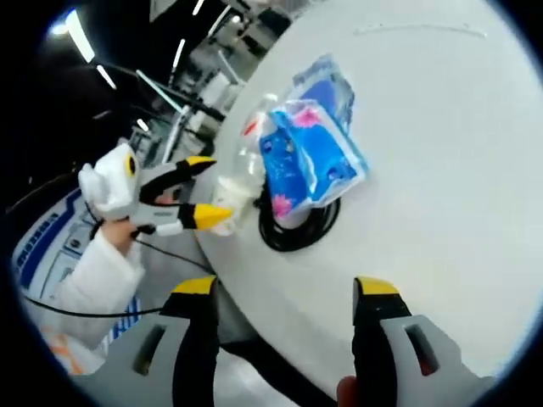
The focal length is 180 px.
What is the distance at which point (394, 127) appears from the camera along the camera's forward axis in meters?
0.157

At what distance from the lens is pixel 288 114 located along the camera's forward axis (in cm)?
20.7

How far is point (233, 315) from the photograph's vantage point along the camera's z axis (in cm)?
26.6

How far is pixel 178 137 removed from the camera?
0.541 metres

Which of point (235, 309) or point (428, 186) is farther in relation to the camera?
point (235, 309)

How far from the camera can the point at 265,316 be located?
20.4cm

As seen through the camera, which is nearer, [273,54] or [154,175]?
[154,175]

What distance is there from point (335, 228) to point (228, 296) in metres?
0.251

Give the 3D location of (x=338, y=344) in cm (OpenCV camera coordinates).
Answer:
(5.7, 14.5, 12.8)

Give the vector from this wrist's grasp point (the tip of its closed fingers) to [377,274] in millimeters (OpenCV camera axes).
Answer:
(74, 11, 5)

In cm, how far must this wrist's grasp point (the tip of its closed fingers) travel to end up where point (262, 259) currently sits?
12.2

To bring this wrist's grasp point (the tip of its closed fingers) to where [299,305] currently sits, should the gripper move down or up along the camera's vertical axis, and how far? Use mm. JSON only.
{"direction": "down", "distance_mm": 65}

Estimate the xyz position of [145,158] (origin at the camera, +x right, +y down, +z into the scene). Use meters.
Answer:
(-2.972, -0.871, 3.027)

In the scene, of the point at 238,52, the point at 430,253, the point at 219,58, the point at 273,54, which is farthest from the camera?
the point at 238,52

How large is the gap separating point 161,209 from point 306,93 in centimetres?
27.9

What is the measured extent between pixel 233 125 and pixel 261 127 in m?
0.270

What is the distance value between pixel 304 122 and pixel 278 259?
175 millimetres

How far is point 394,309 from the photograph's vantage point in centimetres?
6.0

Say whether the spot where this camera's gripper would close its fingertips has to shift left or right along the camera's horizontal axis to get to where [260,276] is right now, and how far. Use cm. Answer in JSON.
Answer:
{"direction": "left", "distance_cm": 4.0}

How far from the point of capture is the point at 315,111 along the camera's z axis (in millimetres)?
209

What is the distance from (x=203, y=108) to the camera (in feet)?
2.091

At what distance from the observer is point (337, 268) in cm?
16.3

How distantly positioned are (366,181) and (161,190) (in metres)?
0.276

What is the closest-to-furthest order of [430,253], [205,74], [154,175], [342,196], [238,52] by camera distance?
1. [430,253]
2. [342,196]
3. [154,175]
4. [238,52]
5. [205,74]

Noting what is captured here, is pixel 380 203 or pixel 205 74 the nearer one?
pixel 380 203

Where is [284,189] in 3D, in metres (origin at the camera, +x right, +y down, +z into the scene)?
(0.003, -0.011, 0.204)

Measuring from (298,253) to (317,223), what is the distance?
0.148 ft
